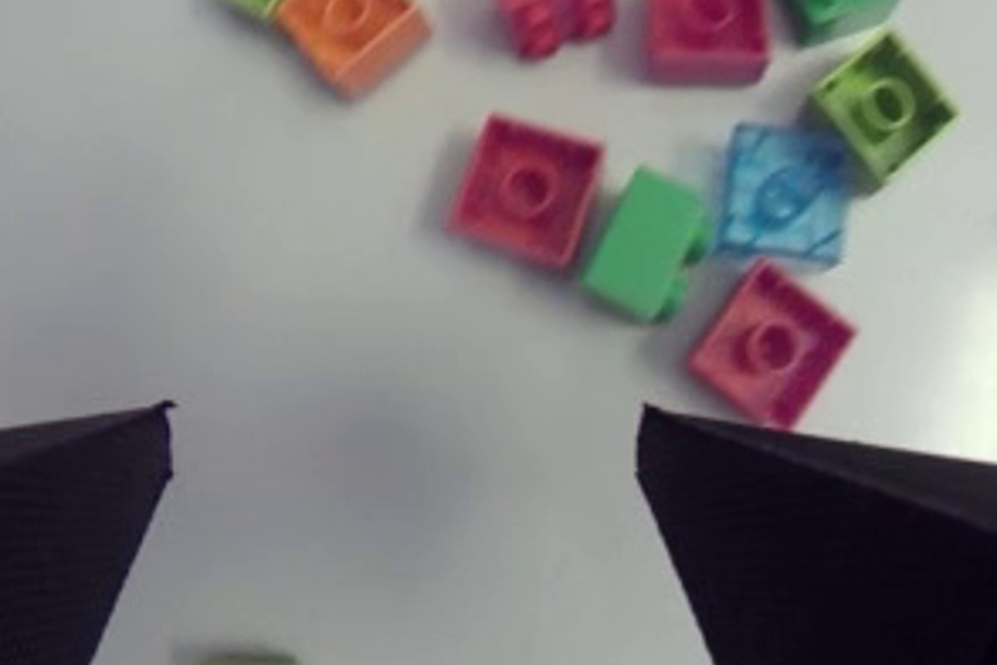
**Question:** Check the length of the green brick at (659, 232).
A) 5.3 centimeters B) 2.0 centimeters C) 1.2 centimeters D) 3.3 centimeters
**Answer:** D

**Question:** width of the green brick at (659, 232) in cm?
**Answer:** 2.1 centimeters

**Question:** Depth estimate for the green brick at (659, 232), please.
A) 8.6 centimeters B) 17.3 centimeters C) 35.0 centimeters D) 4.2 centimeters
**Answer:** B

